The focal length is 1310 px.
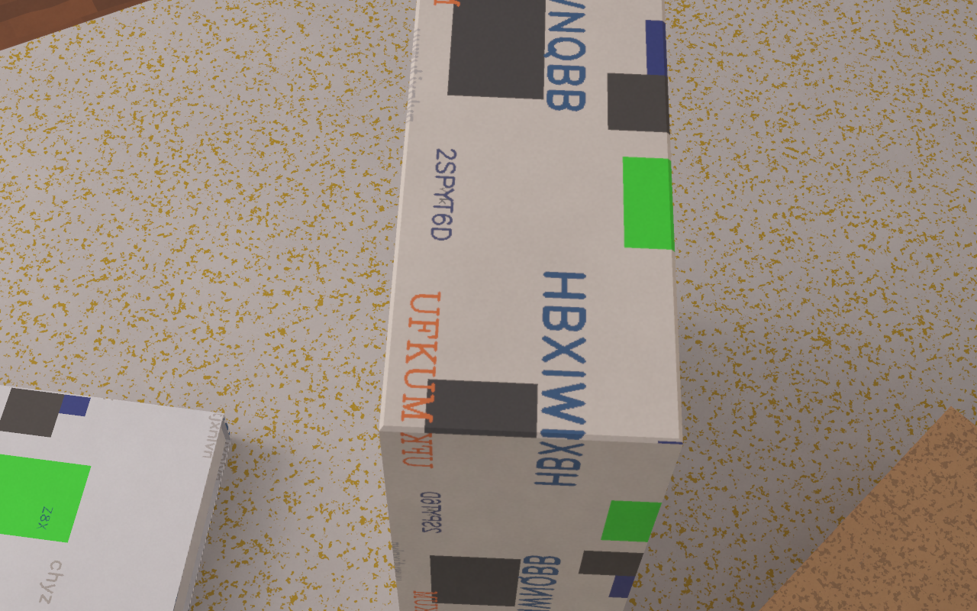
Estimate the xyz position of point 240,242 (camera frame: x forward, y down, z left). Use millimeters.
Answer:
(611, -29, 116)

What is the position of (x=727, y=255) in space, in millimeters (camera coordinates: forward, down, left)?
(614, -23, -112)

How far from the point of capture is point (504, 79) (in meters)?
0.28

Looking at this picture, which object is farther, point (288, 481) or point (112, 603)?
point (288, 481)

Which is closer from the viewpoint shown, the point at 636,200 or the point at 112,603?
the point at 636,200

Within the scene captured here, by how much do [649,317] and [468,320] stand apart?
3.5cm

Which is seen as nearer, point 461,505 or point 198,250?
point 461,505

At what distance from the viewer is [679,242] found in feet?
2.02

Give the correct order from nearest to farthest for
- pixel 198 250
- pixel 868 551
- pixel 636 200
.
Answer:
1. pixel 636 200
2. pixel 868 551
3. pixel 198 250

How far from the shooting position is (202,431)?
1.758 ft

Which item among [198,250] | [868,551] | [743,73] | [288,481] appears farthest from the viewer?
[743,73]

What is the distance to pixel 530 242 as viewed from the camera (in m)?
0.26

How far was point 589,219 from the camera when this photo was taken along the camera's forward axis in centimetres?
26.5

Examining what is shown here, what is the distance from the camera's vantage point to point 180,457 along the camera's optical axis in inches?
20.85

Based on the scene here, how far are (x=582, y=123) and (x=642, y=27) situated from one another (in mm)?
31

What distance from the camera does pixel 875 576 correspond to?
0.47 m

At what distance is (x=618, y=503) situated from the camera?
0.875ft

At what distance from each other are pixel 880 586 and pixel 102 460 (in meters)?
0.30

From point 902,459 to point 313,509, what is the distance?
0.24 metres

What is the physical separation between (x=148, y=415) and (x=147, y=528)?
50mm

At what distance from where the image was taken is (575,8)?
0.965 feet

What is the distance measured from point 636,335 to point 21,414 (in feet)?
1.19

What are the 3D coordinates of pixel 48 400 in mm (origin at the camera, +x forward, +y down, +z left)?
(541, 39, 182)
